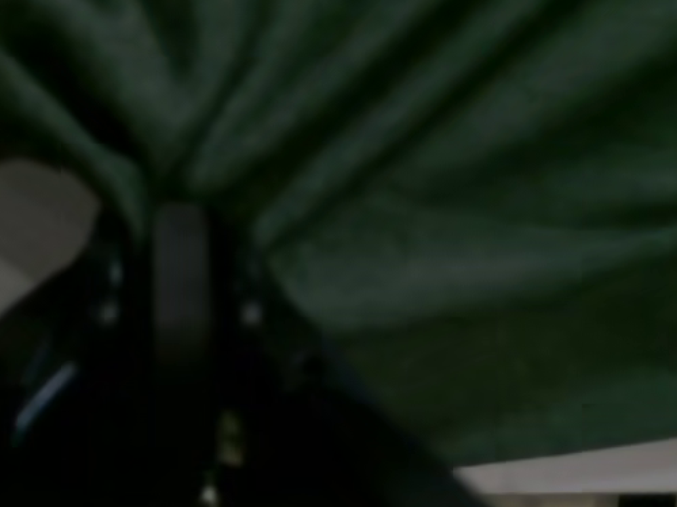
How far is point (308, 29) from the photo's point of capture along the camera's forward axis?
0.467ft

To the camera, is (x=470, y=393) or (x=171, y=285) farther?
(x=470, y=393)

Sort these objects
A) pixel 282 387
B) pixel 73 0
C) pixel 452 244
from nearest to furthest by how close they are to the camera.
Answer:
1. pixel 282 387
2. pixel 73 0
3. pixel 452 244

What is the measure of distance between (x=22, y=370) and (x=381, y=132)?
0.300ft

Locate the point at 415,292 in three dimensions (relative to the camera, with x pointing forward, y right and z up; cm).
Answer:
(15.5, 1.4, -0.8)

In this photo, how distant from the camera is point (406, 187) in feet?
0.516

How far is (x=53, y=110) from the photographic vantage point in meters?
0.115

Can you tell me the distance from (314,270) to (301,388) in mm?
67

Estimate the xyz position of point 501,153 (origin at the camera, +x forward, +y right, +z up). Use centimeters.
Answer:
(17.3, 3.3, 2.1)

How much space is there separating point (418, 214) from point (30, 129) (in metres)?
0.081

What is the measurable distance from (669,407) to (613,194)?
0.206 feet

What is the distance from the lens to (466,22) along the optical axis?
15.9cm

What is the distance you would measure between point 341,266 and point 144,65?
0.054 meters

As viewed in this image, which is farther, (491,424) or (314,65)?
(491,424)

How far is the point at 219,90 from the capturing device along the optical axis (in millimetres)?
130

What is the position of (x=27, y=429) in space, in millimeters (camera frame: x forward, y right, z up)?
(71, -32, -18)

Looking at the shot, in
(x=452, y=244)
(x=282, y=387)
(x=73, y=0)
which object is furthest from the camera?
(x=452, y=244)

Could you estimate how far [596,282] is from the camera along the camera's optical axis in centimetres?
19.4

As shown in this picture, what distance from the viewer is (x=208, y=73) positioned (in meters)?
0.129

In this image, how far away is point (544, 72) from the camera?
6.91 inches

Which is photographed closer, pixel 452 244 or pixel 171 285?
pixel 171 285

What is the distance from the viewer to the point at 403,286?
154 mm
